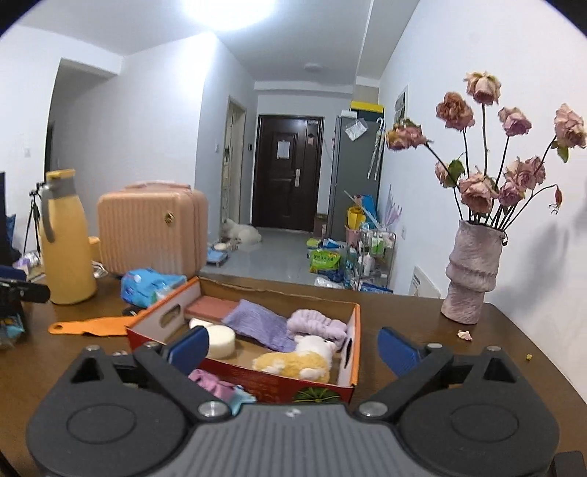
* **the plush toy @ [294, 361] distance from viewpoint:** 0.34 meters
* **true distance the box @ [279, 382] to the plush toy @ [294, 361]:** 0.05 meters
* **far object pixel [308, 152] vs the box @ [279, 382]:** pixel [308, 152]
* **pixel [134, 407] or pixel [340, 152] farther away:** pixel [340, 152]
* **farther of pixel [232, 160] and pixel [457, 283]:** pixel [232, 160]
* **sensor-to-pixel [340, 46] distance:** 2.53 meters
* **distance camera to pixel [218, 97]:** 2.82 meters
